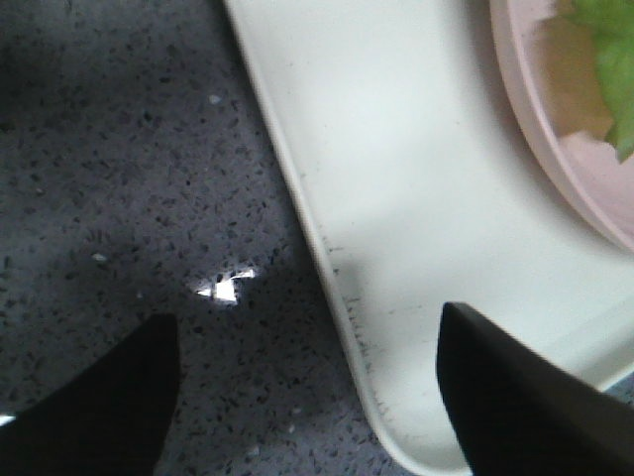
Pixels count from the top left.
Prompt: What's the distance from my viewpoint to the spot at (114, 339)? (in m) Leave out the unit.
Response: 0.142

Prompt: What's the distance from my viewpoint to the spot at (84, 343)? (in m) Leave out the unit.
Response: 0.140

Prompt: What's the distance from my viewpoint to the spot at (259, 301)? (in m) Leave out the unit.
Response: 0.156

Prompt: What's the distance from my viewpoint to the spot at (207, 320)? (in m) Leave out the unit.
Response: 0.151

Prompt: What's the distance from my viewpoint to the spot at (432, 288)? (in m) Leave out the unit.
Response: 0.172

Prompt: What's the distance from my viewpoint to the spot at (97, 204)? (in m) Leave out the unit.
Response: 0.142

